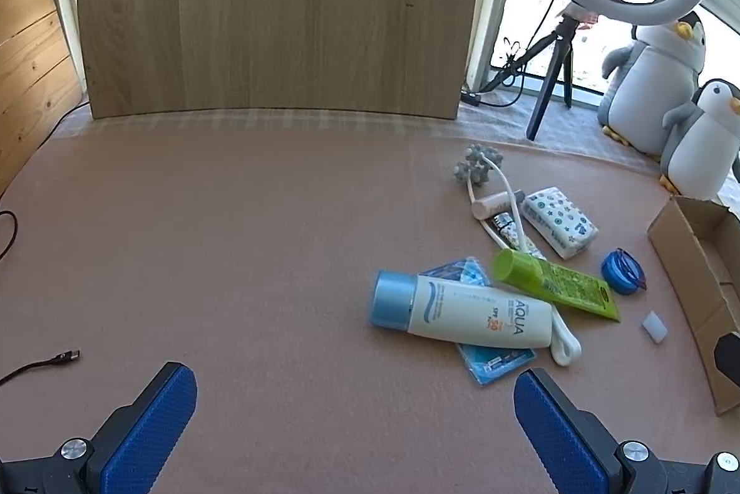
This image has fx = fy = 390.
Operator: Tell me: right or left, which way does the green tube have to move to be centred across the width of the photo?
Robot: Left
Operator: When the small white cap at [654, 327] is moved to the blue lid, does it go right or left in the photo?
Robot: Left
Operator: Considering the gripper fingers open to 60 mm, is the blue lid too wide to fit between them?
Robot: Nope
